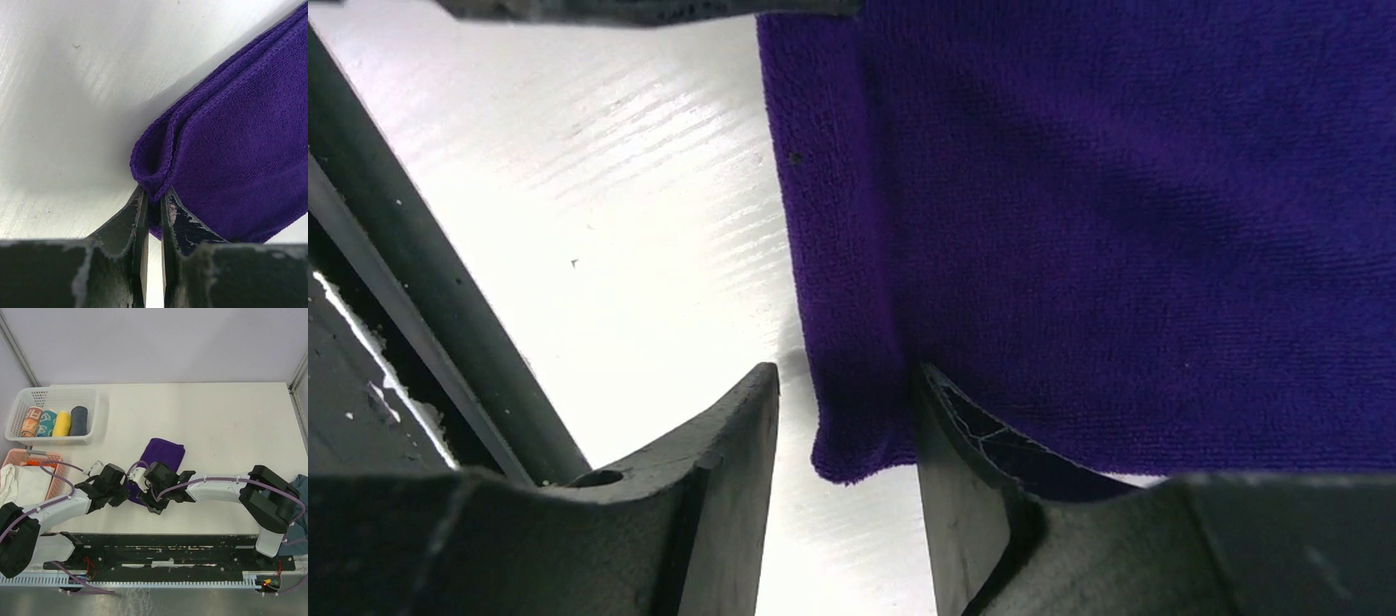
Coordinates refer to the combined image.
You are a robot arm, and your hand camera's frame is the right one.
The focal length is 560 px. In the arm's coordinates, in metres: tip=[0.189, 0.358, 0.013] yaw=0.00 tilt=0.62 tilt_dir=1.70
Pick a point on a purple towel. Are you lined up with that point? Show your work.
Purple towel: at (1102, 193)
Spot straight below the gripper: (843, 372)
Error right in the image ≈ 0.062 m
Error up in the image ≈ 0.048 m
Image right, in the arm's axes = (cos(yaw), sin(yaw)) = (cos(0.00), sin(0.00)) = (1.000, 0.000)
Image up, in the arm's axes = (-sin(yaw), cos(yaw)) = (0.000, 1.000)
Move = error right · image right + error up · image up = 0.062 · (1.000, 0.000) + 0.048 · (0.000, 1.000) = (0.062, 0.048) m
Goal = tip + move = (0.189, 0.358) + (0.062, 0.048) = (0.251, 0.406) m
Distance to move = √(0.062² + 0.048²) = 0.078 m
Lined up (within 0.02 m)? 0.078 ≥ 0.02, so no
